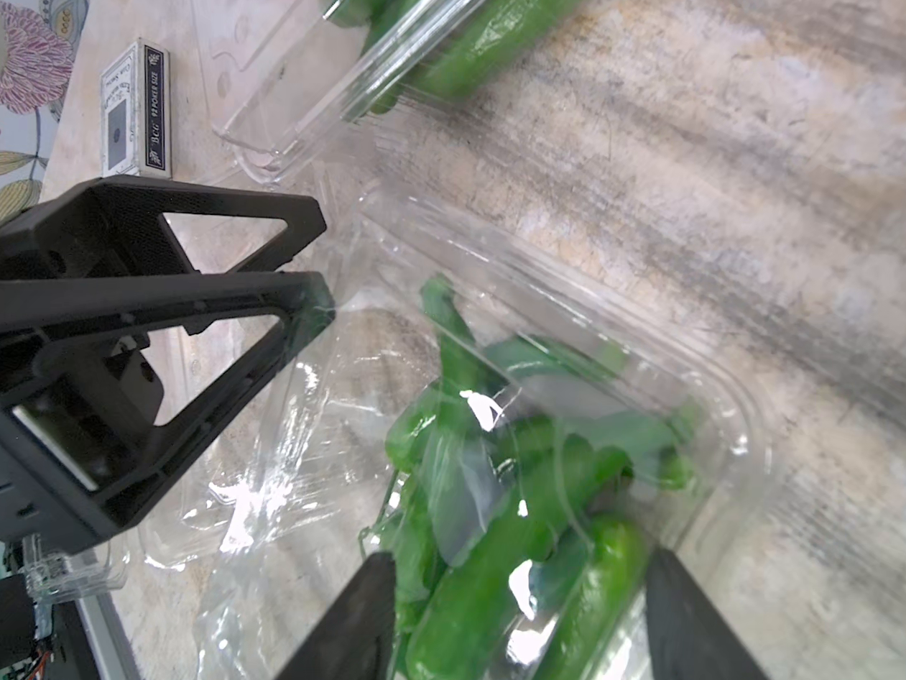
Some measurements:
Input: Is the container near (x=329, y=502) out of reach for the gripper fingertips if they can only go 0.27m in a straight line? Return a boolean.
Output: false
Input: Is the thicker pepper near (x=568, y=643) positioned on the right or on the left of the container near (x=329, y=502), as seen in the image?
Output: right
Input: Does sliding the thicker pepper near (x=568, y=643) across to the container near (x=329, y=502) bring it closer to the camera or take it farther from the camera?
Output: farther
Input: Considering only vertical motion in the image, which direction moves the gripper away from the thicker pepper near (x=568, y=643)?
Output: up
